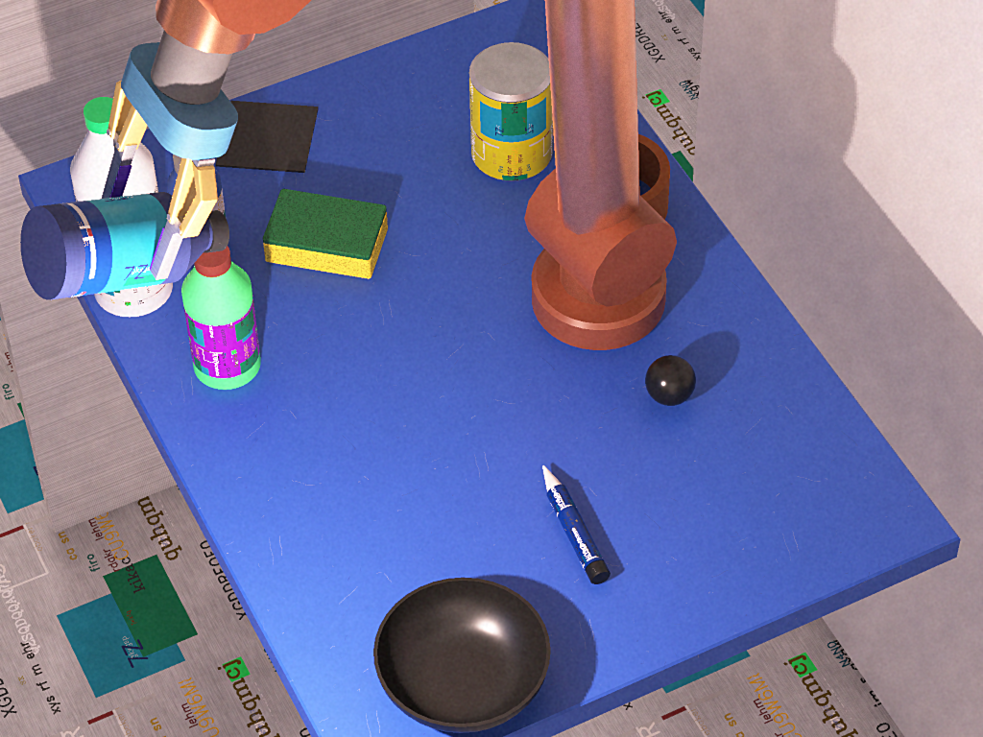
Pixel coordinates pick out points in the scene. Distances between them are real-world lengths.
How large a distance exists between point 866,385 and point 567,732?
0.55 m

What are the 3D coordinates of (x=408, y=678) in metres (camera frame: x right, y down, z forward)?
(-0.065, 0.242, 2.103)

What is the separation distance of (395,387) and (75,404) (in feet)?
2.70

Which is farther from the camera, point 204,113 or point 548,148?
point 548,148

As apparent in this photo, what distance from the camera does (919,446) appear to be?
2666 mm

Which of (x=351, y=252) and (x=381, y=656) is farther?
(x=351, y=252)

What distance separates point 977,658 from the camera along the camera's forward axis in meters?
2.72

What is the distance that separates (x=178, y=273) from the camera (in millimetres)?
1927

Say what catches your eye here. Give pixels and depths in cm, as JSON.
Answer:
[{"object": "bottle", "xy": [107, 245], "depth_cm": 187.7}, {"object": "can", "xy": [511, 111], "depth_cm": 236.9}]

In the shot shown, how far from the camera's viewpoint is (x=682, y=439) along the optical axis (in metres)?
2.26

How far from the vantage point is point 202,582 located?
3126mm

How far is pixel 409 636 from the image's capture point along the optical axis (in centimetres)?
212.0

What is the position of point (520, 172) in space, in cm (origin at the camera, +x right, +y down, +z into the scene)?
(2.6, -17.7, 243.1)

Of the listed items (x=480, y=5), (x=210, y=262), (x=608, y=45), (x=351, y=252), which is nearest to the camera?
(x=608, y=45)

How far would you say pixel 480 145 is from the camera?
242.1cm

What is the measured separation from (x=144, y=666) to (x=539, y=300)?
946 mm

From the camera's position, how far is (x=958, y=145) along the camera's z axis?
2.36 meters

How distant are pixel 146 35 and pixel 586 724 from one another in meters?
0.91
